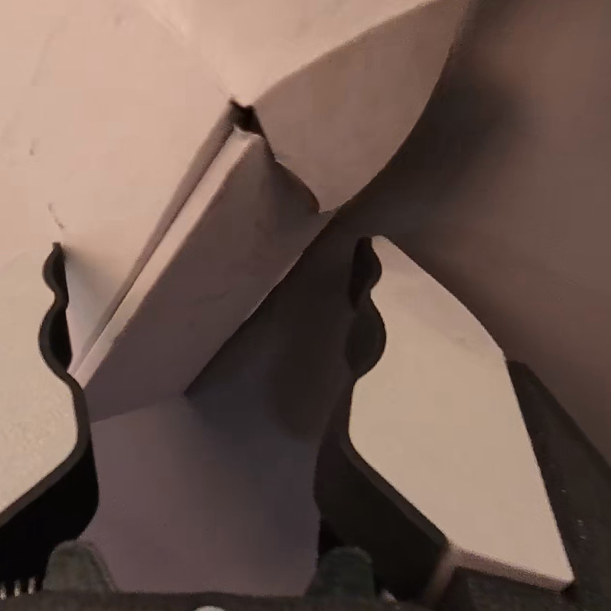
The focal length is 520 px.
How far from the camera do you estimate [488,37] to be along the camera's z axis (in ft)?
0.46

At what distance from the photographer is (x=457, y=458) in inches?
3.08

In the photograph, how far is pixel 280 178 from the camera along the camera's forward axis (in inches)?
4.40

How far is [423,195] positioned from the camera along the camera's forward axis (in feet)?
0.49

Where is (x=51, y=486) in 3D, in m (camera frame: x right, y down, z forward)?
(-0.033, 0.023, 0.064)

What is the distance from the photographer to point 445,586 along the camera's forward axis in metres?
0.07

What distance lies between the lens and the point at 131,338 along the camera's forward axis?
0.417ft

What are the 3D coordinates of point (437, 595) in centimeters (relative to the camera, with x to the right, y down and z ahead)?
(1.5, 3.5, 6.9)

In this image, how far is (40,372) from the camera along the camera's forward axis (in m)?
0.08

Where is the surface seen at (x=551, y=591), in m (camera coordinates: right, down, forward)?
(0.026, 0.031, 0.066)

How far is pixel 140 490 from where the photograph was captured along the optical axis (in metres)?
0.19

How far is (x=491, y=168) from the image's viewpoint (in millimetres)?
141
